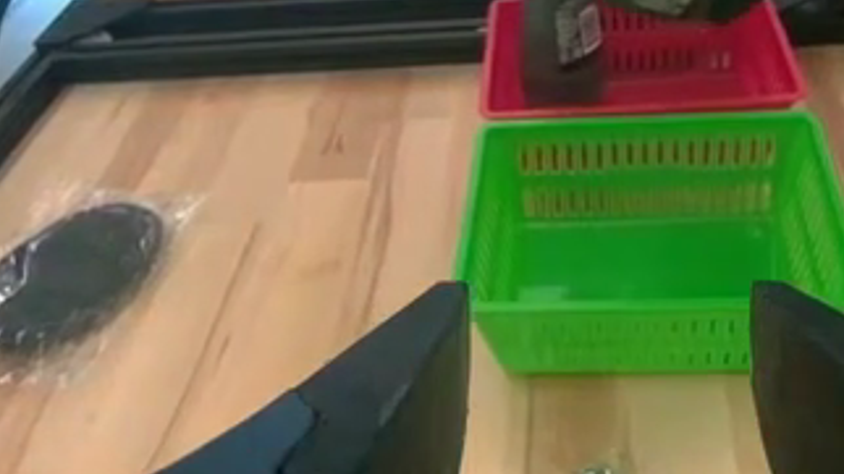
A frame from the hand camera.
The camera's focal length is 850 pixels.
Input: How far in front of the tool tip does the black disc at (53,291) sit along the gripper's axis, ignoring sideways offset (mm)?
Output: About 266 millimetres.
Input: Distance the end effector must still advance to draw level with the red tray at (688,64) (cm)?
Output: About 37 centimetres.
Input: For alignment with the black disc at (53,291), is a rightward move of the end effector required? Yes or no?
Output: No.
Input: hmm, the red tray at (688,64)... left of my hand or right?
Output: Right.
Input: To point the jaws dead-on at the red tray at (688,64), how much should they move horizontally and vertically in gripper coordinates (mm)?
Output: 68 millimetres to the right and 49 millimetres down.
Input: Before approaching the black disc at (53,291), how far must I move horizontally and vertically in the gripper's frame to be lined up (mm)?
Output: 248 millimetres to the left and 138 millimetres down.
